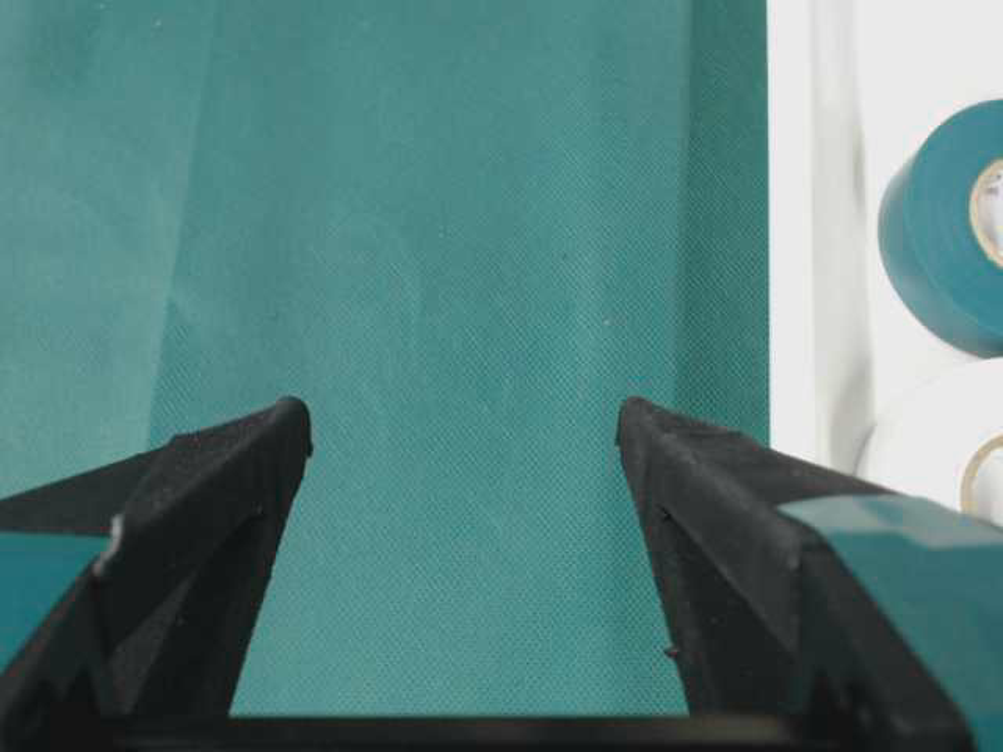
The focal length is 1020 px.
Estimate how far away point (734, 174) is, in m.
0.296
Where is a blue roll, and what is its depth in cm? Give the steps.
Position in the image: (942, 204)
Edges: (941, 126), (941, 337)
Apparent span = 337 − 126 = 211 px
Actual span ≈ 5.9 cm
Distance from the camera = focal length × actual span ÷ apparent span = 1020 × 5.9 ÷ 211 = 28.5 cm
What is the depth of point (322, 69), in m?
0.297
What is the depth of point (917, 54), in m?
0.310
